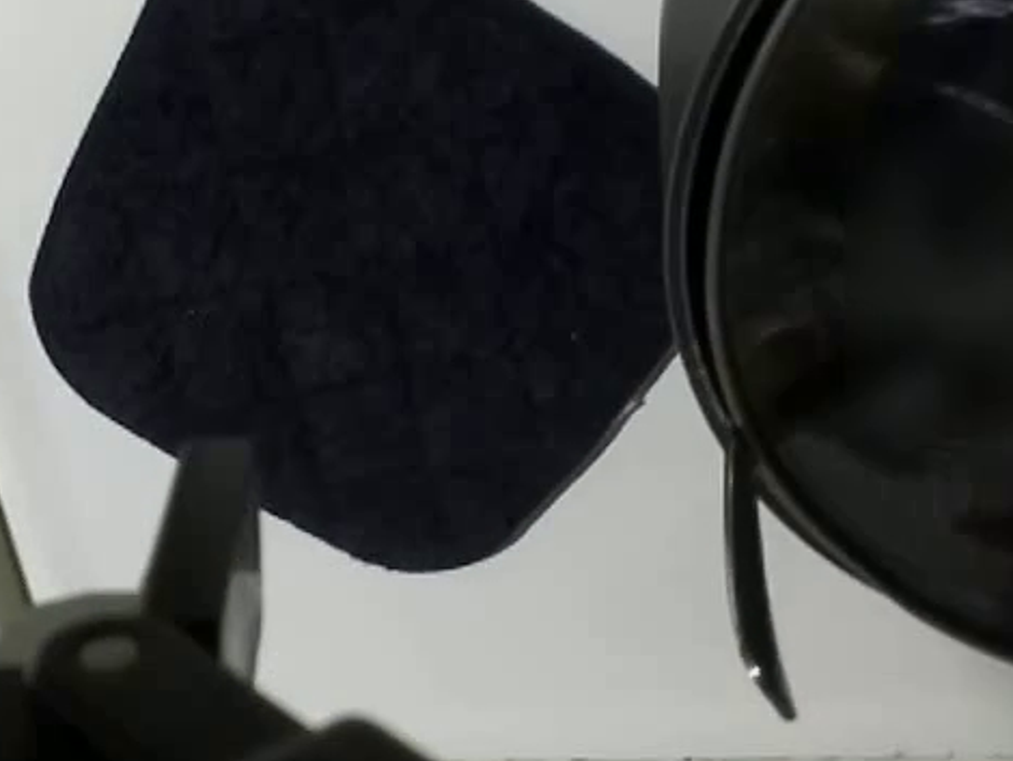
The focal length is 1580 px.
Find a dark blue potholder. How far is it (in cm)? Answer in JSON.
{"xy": [382, 208], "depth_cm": 39.5}
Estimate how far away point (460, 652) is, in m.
0.480
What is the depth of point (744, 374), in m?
0.280
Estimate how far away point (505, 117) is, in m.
0.380
